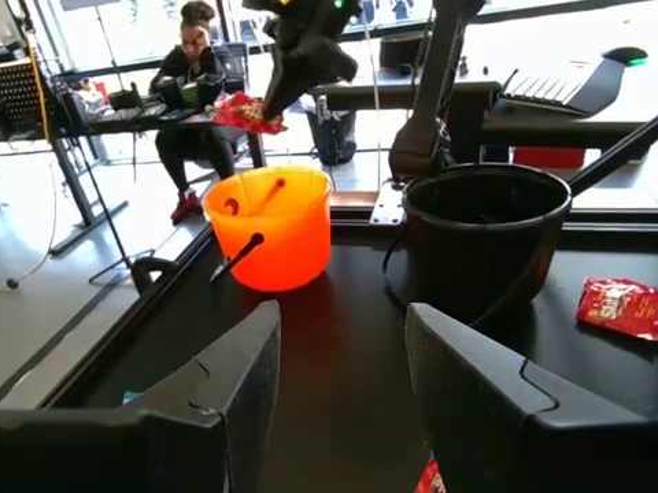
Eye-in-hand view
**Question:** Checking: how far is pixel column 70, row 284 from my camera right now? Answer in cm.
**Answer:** About 234.4cm.

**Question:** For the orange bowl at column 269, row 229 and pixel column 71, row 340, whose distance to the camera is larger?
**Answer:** Pixel column 71, row 340 sits farther back.

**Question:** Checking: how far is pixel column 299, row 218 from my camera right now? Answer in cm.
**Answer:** Roughly 55.1cm from the viewpoint.

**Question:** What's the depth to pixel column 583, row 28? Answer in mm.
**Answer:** 2844mm.

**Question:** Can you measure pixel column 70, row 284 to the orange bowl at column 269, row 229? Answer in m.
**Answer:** Looks like 2.273m.

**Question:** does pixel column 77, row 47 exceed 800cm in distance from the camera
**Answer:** no

